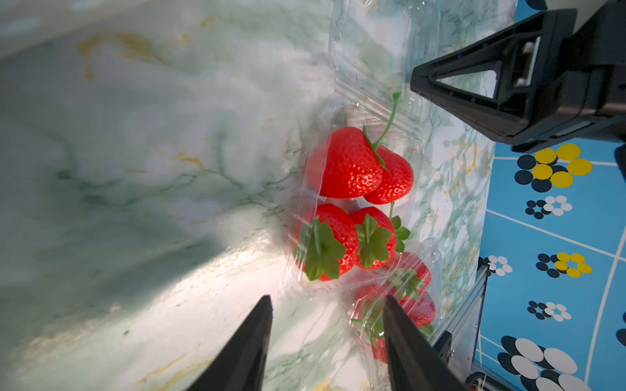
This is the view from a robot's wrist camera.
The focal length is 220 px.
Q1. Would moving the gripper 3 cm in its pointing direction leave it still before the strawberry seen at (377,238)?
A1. yes

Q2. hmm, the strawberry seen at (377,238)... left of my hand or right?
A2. right

